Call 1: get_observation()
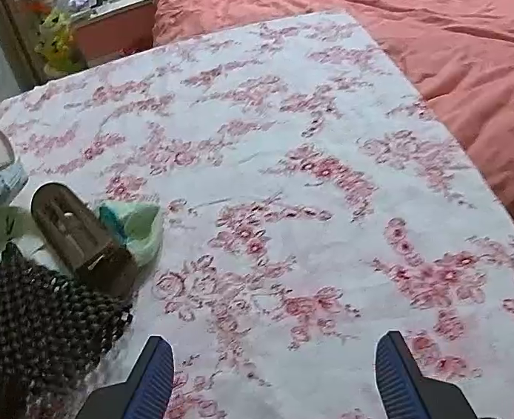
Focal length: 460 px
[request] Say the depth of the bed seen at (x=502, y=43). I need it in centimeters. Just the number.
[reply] 92.7
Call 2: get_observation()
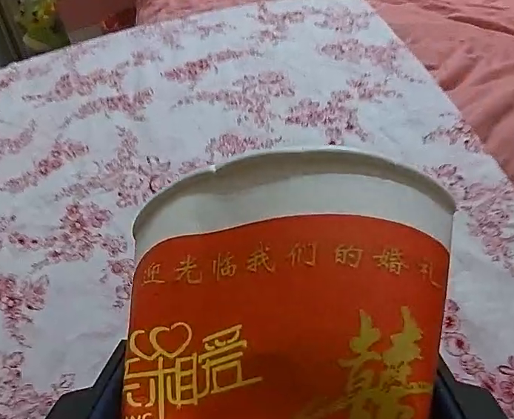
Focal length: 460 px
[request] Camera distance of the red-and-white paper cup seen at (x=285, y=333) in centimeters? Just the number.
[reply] 8.8
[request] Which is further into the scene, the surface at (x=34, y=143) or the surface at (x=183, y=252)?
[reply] surface at (x=34, y=143)
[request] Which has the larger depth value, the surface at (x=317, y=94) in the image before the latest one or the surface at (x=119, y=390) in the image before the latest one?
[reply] surface at (x=317, y=94) in the image before the latest one
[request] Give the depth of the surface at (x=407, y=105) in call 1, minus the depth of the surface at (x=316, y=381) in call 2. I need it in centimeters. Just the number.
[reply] 21.5
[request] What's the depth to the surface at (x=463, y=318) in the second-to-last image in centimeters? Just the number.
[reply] 17.4
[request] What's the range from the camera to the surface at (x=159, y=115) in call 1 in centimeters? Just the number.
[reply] 35.5
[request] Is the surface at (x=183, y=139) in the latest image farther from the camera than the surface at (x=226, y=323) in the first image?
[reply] yes
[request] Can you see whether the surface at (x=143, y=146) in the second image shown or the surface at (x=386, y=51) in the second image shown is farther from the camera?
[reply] surface at (x=386, y=51) in the second image shown
